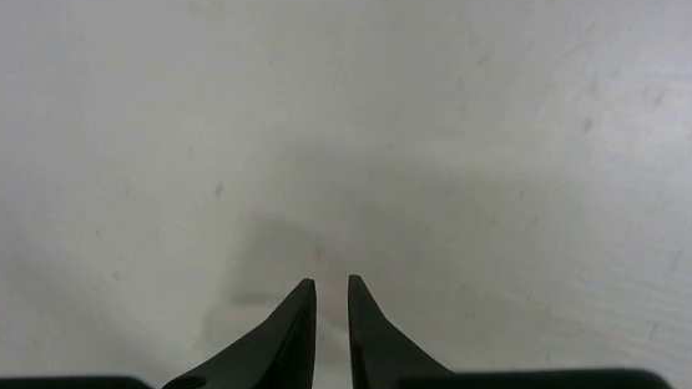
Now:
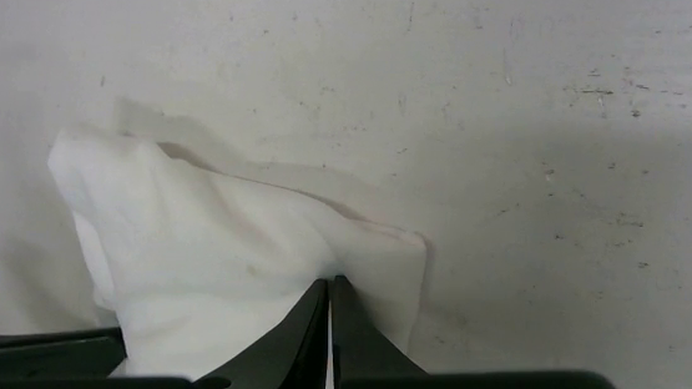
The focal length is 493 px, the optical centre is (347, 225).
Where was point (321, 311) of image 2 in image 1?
on the gripper
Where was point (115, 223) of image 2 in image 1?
hidden
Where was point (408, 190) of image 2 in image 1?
out of view
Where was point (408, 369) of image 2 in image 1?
on the gripper
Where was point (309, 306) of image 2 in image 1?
on the gripper
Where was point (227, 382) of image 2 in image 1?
on the gripper
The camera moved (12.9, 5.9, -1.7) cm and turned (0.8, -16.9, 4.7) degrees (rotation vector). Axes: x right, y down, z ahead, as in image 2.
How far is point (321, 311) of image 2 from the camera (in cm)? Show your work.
Same point in image 1: it moves with the camera, so can't triangulate
Depth by eye ~ 11.9 cm
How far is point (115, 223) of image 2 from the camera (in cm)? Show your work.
Same point in image 1: hidden, so can't triangulate
Depth by eye ~ 19.4 cm
